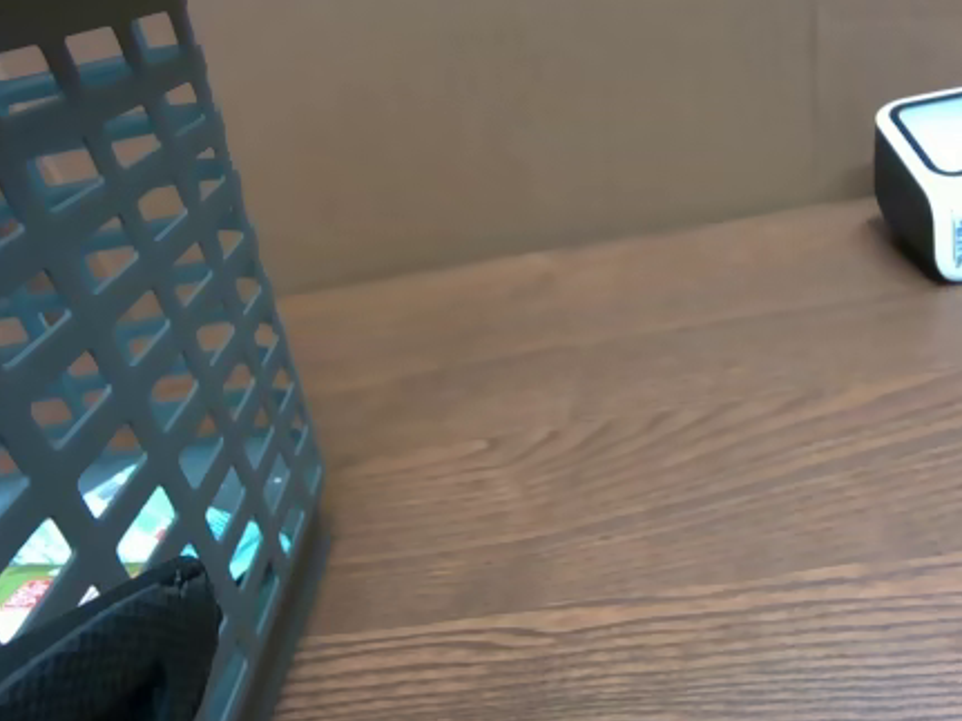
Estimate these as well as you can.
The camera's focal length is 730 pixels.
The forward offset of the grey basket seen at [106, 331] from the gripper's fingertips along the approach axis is 0.103 m.
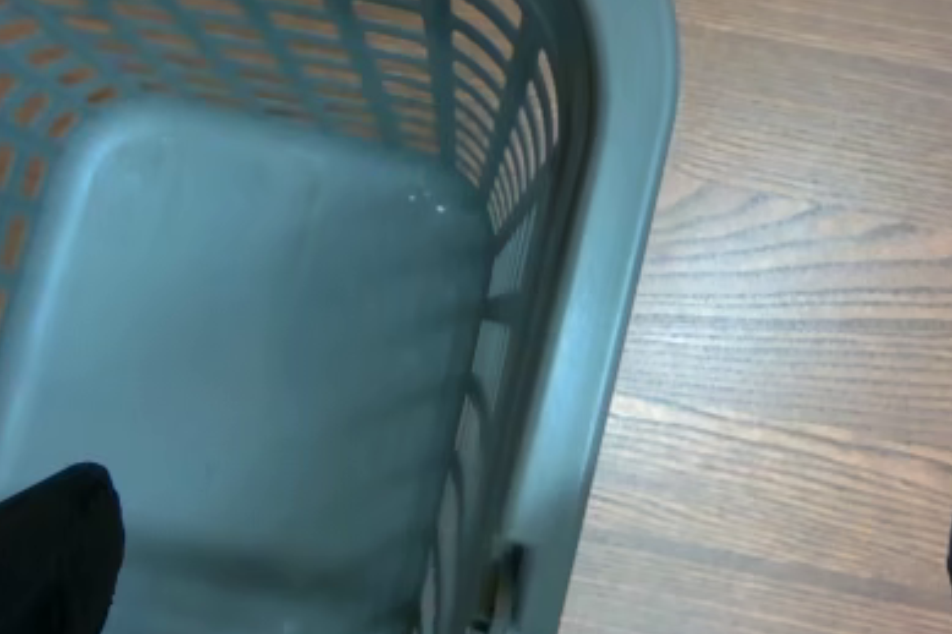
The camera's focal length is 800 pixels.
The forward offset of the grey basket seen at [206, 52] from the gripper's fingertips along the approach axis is 0.257 m.
